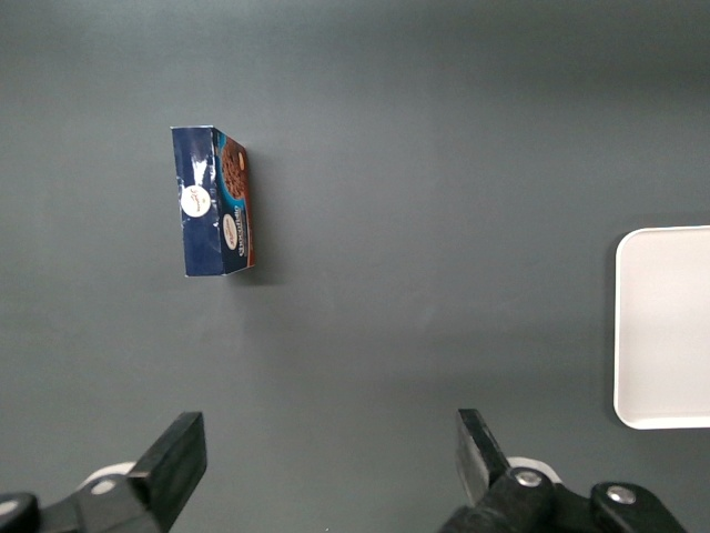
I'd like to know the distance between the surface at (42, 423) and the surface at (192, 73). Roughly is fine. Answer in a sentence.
The direct distance between the surface at (42, 423) and the surface at (192, 73) works out to 52 cm.
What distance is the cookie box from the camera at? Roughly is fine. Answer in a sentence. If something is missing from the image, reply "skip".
From the viewpoint of this photo, the cookie box is 44 cm away.
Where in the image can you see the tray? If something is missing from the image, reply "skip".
(667, 328)
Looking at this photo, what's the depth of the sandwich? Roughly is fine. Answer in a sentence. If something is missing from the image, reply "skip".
skip
